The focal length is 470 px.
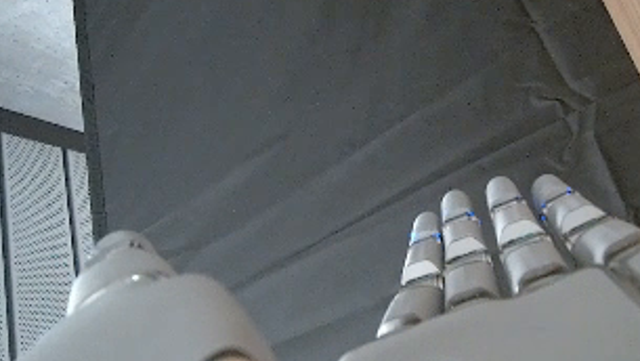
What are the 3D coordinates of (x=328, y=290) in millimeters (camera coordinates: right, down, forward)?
(16, 135, 629)

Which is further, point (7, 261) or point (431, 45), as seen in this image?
point (7, 261)

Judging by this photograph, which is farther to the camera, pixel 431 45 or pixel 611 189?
pixel 431 45

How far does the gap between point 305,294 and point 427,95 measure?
0.297 metres

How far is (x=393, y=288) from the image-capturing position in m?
0.578

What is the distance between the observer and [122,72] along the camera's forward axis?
0.975 m

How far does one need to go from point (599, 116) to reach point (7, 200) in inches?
63.42

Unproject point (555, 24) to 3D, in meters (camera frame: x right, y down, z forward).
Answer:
(0.291, -0.179, 0.537)

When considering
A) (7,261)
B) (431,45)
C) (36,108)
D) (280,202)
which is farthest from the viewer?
(36,108)

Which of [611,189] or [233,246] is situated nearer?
[611,189]

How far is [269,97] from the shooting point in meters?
0.762

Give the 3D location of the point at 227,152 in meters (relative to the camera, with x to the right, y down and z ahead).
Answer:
(-0.137, -0.040, 0.783)

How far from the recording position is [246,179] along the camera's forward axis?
2.460 ft

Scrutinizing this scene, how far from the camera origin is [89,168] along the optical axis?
3.144 ft

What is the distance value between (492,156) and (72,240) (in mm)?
1506

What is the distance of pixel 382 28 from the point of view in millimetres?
675

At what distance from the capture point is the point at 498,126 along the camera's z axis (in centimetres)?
54.8

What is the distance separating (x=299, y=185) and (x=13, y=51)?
113.3 cm

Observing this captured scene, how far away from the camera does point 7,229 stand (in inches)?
60.00

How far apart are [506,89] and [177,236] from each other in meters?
0.547

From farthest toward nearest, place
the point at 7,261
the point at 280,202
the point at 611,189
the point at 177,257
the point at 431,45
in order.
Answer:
the point at 7,261, the point at 177,257, the point at 280,202, the point at 431,45, the point at 611,189

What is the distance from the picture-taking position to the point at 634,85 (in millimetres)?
475

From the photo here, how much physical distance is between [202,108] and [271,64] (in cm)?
14.5
